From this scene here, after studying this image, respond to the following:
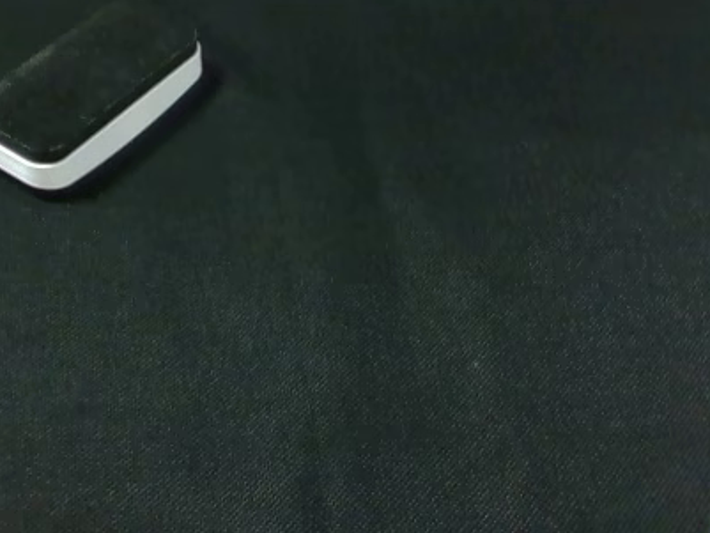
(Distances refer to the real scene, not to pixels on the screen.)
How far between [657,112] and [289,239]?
234mm

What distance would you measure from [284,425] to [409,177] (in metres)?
0.162

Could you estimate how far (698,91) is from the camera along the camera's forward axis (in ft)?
2.056

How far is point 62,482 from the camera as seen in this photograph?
0.406 meters

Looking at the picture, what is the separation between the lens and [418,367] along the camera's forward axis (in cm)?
46.8

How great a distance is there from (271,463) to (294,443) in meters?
0.013

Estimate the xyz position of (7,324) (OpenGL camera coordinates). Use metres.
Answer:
(-0.146, -0.025, -0.448)

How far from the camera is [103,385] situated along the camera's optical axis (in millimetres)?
437

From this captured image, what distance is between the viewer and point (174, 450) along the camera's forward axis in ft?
1.386

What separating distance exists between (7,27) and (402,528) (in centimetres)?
34.3

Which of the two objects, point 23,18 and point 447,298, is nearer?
point 447,298

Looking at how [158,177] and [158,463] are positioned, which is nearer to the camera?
[158,463]

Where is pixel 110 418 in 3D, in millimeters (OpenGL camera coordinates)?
(-97, -61, -427)

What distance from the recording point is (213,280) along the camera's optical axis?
18.91 inches

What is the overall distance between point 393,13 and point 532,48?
0.270 ft

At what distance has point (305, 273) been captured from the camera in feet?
1.615

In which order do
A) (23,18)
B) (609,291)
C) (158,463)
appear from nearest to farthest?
(158,463), (609,291), (23,18)

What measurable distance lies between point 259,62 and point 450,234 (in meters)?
0.150

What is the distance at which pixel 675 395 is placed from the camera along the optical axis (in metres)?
0.481

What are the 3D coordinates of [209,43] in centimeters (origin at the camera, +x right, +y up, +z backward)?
(-8.0, 12.3, -58.7)

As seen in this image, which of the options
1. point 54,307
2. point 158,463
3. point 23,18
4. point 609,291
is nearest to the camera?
point 158,463

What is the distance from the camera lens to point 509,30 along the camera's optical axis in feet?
2.090

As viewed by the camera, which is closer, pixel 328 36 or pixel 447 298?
pixel 447 298
